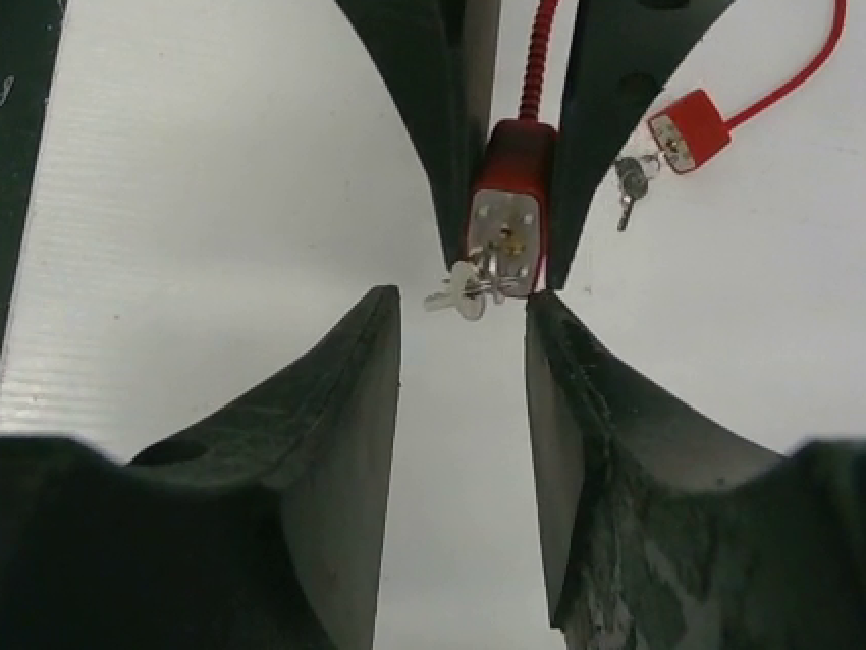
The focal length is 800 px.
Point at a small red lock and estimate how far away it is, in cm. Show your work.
Location: (691, 131)
Endpoints: (662, 150), (719, 113)
Size in the image = sqrt((719 - 662)**2 + (150 - 113)**2) = 68 px
True size ~ 3.5 cm
Depth = focal length * true size / size in the image = 800 * 3.5 / 68 = 41.2 cm
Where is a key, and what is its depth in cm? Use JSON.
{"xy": [632, 176], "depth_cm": 39.7}
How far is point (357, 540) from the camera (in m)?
0.092
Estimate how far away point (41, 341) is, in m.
0.283
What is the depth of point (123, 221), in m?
0.303
